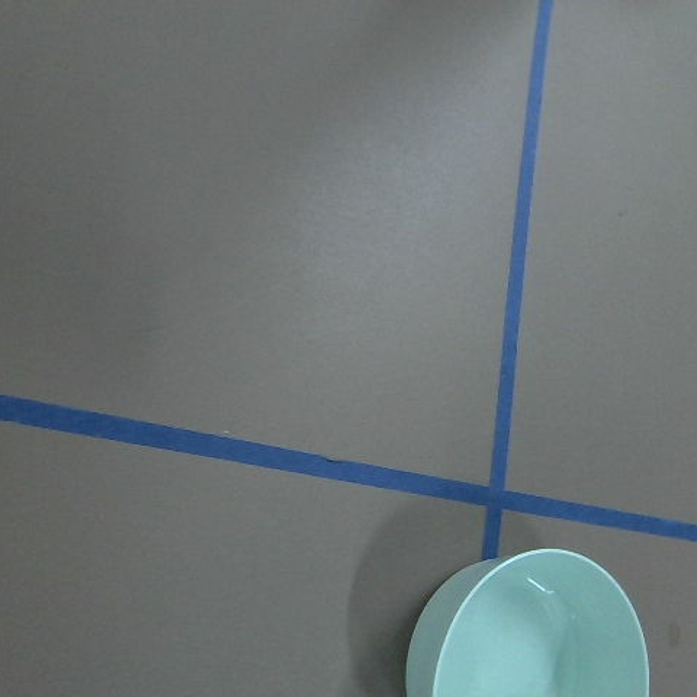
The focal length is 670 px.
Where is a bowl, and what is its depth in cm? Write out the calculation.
Pixel: (539, 623)
Edge pixels: (417, 622), (638, 622)
Span in the image = 638 - 417 = 221 px
Real span ≈ 10.7 cm
Depth = focal length * real span / span in the image = 670 * 10.7 / 221 = 32.4 cm
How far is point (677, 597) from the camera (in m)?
0.39
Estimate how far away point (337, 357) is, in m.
0.33
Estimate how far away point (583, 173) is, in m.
0.41
